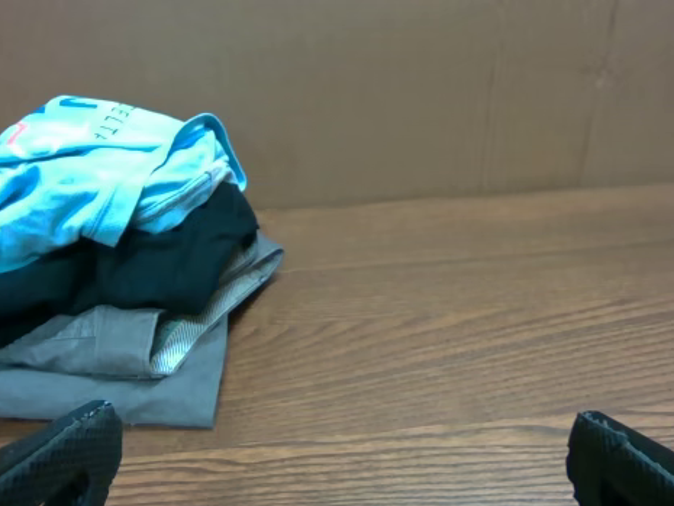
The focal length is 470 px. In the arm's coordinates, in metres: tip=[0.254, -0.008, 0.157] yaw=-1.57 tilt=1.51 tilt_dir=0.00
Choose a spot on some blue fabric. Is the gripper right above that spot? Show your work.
Blue fabric: at (100, 167)
Going straight down, the gripper lands: below the image
Offset right in the image ≈ -0.181 m
Offset up in the image ≈ 0.263 m
Image right, in the arm's axes = (cos(yaw), sin(yaw)) = (cos(-1.57), sin(-1.57)) = (0.001, -1.000)
Image up, in the arm's axes = (-sin(yaw), cos(yaw)) = (1.000, 0.001)
Move = offset right · image right + offset up · image up = -0.181 · (0.001, -1.000) + 0.263 · (1.000, 0.001) = (0.263, 0.181) m
Target = tip + move = (0.254, -0.008) + (0.263, 0.181) = (0.517, 0.173) m
Distance to move = √(0.263² + 0.181²) = 0.319 m
Lined up (within 0.02 m)? 0.319 ≥ 0.02, so no
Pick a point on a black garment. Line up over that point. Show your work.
Black garment: at (158, 273)
Going straight down, the gripper lands: below the image
Offset right in the image ≈ -0.130 m
Offset up in the image ≈ 0.204 m
Image right, in the arm's axes = (cos(yaw), sin(yaw)) = (cos(-1.57), sin(-1.57)) = (0.001, -1.000)
Image up, in the arm's axes = (-sin(yaw), cos(yaw)) = (1.000, 0.001)
Move = offset right · image right + offset up · image up = -0.130 · (0.001, -1.000) + 0.204 · (1.000, 0.001) = (0.204, 0.130) m
Target = tip + move = (0.254, -0.008) + (0.204, 0.130) = (0.458, 0.122) m
Distance to move = √(0.204² + 0.130²) = 0.242 m
Lined up before moving (within 0.02 m)? 0.242 ≥ 0.02, so no
